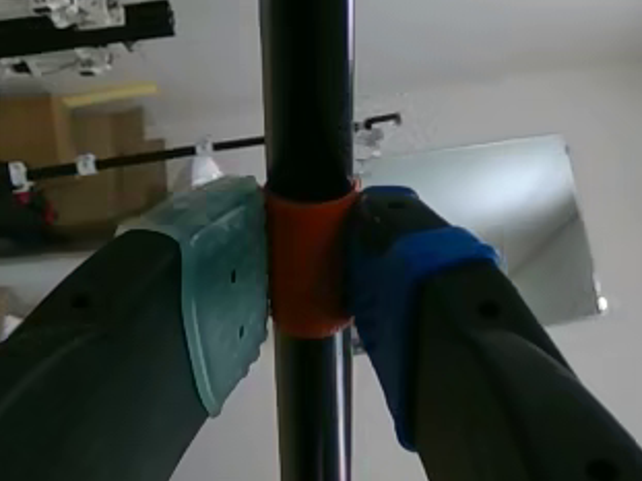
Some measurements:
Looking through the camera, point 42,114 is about 2.24 metres away.
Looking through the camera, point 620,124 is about 2.60 metres away.
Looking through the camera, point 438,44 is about 2.35 metres away.
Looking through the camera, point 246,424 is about 2.41 metres away.
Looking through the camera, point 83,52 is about 1.87 metres away.
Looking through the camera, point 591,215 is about 2.55 metres away.
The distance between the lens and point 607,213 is 2.55 metres.
